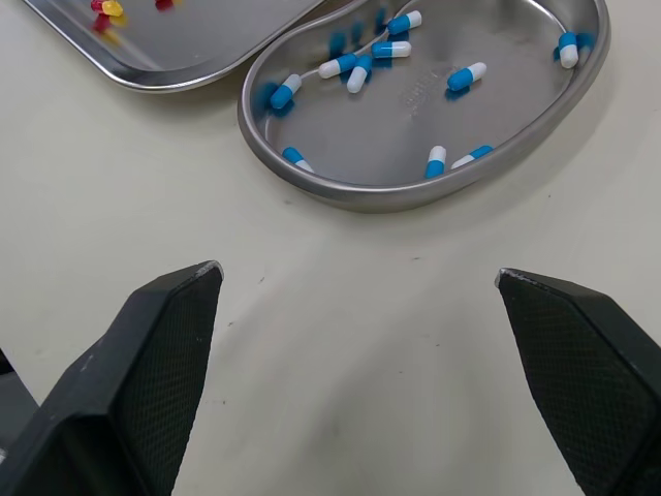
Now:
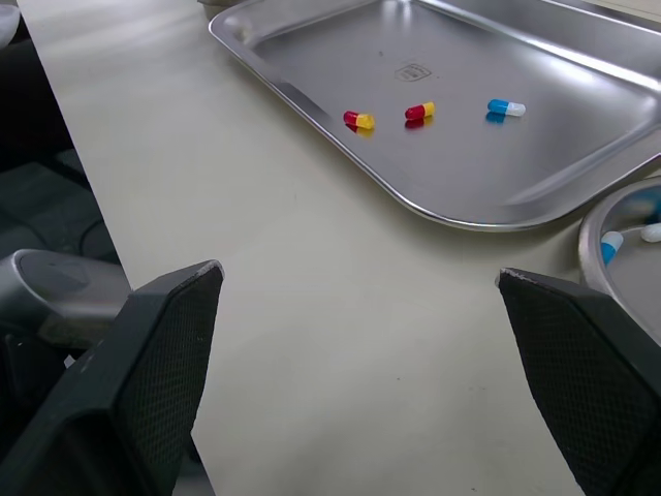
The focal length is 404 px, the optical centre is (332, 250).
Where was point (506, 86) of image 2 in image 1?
out of view
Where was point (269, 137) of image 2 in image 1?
[25, 40]
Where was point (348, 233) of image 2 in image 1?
[96, 119]
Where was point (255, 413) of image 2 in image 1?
[23, 272]
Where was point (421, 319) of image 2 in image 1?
[147, 176]
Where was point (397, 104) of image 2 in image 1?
out of view
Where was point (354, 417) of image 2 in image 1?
[94, 256]
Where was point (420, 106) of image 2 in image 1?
out of view
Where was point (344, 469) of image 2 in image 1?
[86, 290]
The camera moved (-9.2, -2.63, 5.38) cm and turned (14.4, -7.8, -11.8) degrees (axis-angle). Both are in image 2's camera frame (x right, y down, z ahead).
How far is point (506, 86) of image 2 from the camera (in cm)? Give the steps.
Match in image 1: out of view, so can't triangulate
Depth by eye ≈ 25.3 cm
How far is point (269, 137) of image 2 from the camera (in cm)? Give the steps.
Match in image 1: (25, 40)
Lens distortion: small
Without the rotation = (25, 40) rotated by (-14.4, 7.8, 11.8) degrees = (159, 125)
Parallax in x = 159 − 269 = -110 px
Pixels from centre = 159 − 332 = -173 px
Depth = (focal length × move right − pixels from centre × move ahead) / parallax = (404 × (-9.2) − (-173) × 5.38) / (-110) = (-3716.8 − (-930.74)) / (-110) = -2786.06 / (-110) = 25.3 cm
